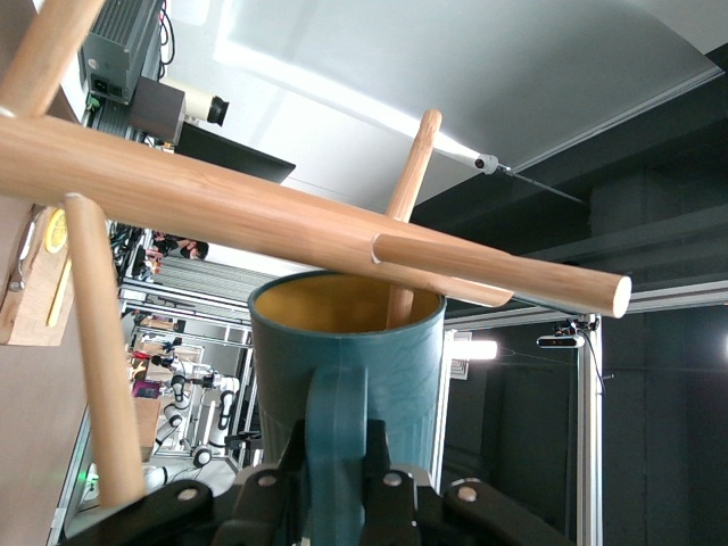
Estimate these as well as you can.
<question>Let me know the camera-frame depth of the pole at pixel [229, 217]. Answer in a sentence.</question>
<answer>The z-distance from the camera to the pole at pixel [229, 217] is 13.5 centimeters.</answer>
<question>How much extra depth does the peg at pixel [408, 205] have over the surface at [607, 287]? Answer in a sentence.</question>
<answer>The extra depth of the peg at pixel [408, 205] over the surface at [607, 287] is 6.7 centimeters.</answer>
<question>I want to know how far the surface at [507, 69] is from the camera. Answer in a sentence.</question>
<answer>From where the picture was taken, the surface at [507, 69] is about 271.8 centimeters away.</answer>
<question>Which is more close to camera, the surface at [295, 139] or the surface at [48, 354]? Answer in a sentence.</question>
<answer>The surface at [295, 139] and the surface at [48, 354] differ in depth, and the closer of them is the surface at [48, 354].</answer>
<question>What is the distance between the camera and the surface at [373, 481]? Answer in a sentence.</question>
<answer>The z-distance from the camera to the surface at [373, 481] is 11.7 centimeters.</answer>
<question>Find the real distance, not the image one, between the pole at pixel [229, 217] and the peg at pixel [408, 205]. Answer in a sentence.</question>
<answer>The vector from the pole at pixel [229, 217] to the peg at pixel [408, 205] has a length of 8.1 centimeters.</answer>
